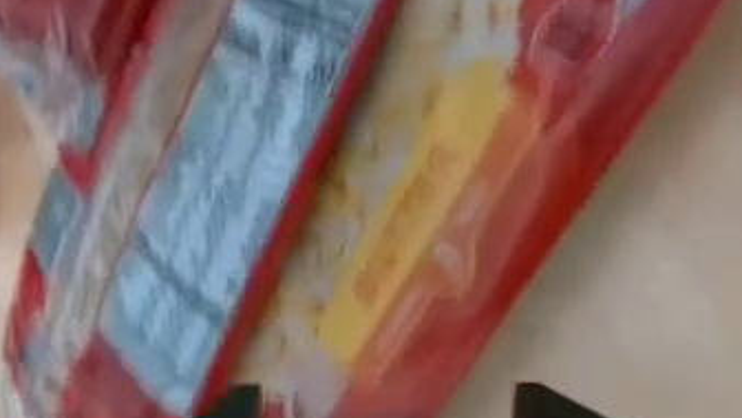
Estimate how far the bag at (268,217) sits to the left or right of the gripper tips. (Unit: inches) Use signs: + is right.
-0.9

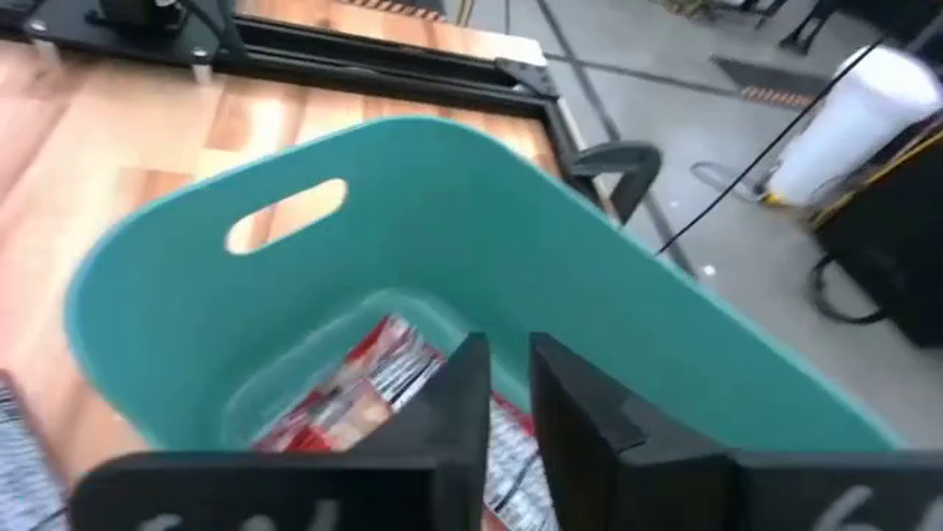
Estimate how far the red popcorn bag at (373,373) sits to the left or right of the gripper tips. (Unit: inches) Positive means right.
-2.2

